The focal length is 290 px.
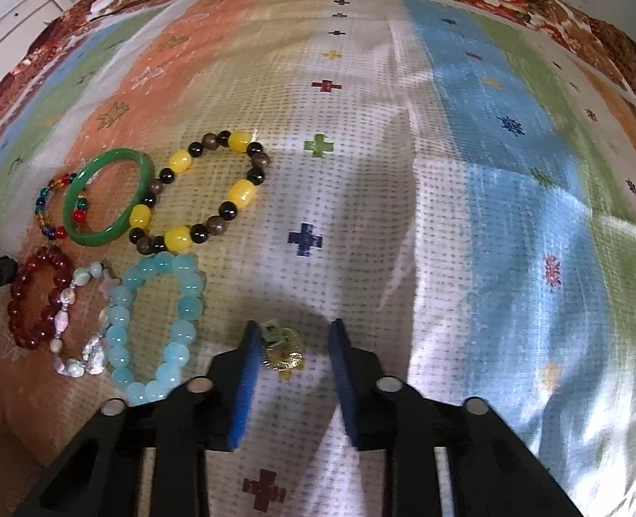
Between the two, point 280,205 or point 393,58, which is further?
point 393,58

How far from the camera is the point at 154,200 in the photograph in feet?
0.477

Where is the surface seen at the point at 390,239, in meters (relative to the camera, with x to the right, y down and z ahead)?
(0.033, -0.009, 0.131)

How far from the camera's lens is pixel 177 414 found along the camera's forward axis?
60 millimetres

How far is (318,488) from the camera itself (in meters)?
0.088

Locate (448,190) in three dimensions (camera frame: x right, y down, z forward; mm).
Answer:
(69, -35, 139)

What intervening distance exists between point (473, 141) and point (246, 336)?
17.0cm

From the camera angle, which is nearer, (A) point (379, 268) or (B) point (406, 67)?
(A) point (379, 268)

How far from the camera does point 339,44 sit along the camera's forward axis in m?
0.210

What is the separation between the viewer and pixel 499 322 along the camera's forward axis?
115 millimetres

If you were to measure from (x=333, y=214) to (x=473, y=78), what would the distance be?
0.198 metres

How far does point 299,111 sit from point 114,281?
150mm

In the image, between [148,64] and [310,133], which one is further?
[148,64]

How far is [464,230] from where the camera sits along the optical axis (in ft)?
0.428

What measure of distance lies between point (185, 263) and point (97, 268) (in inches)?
2.40

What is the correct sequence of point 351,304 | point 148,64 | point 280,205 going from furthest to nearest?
point 148,64
point 280,205
point 351,304

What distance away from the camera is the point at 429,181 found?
141 mm

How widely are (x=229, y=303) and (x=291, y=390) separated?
47 millimetres

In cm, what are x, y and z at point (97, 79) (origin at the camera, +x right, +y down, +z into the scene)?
(-26.7, -22.5, 23.1)

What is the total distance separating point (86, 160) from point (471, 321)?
0.932ft

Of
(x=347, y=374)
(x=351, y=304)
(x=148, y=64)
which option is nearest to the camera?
(x=347, y=374)

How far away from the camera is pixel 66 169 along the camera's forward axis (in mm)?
171

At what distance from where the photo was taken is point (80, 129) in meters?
0.191
